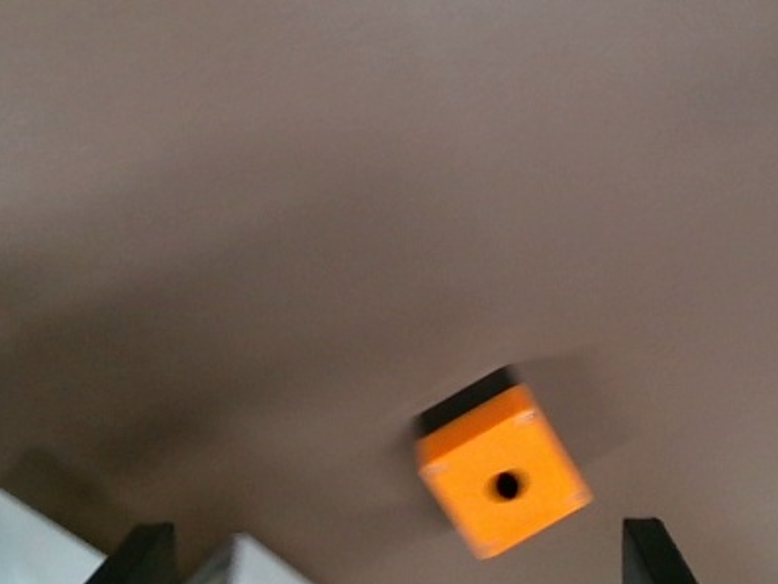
how far do I still have to push forward to be even with the orange cube seen at <500, 475>
(in cm) Roughly is fine. Number only.
29
State the lateral offset of the orange cube seen at <500, 475> with respect to the gripper tips. (in cm) Roughly is fine. Number only. Use signs: + is right.
+4
